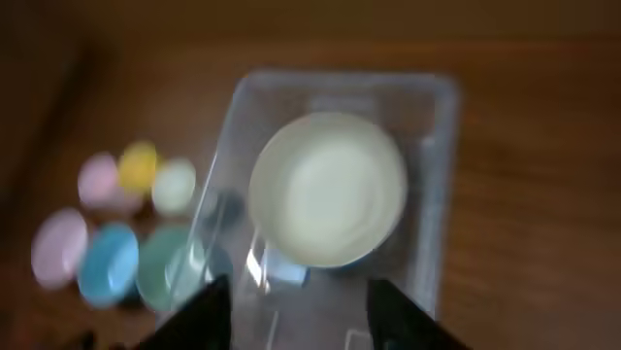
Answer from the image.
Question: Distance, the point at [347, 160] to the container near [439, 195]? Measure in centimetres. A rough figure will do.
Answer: 14 centimetres

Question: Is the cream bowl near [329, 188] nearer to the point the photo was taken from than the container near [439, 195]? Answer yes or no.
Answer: no

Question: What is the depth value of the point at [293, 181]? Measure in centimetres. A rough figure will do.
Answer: 44 centimetres

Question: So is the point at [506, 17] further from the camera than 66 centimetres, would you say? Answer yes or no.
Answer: no

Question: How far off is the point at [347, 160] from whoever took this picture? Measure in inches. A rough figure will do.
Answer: 17 inches

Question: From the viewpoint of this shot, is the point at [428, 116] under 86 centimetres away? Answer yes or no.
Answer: yes

